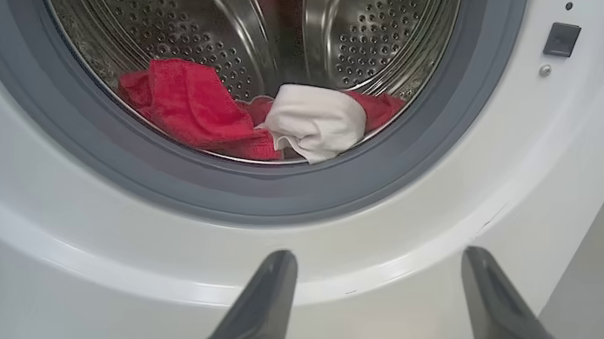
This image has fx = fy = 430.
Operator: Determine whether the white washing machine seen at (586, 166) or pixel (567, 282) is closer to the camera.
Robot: The white washing machine seen at (586, 166).
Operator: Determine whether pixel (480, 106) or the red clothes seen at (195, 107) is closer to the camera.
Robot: Pixel (480, 106).
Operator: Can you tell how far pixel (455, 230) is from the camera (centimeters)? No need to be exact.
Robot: About 35cm.
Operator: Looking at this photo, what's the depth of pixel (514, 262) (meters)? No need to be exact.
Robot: About 0.37m.
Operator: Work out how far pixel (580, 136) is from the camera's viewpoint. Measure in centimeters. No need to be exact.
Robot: About 29cm.
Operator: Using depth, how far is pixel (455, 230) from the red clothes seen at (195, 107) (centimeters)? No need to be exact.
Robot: About 24cm.
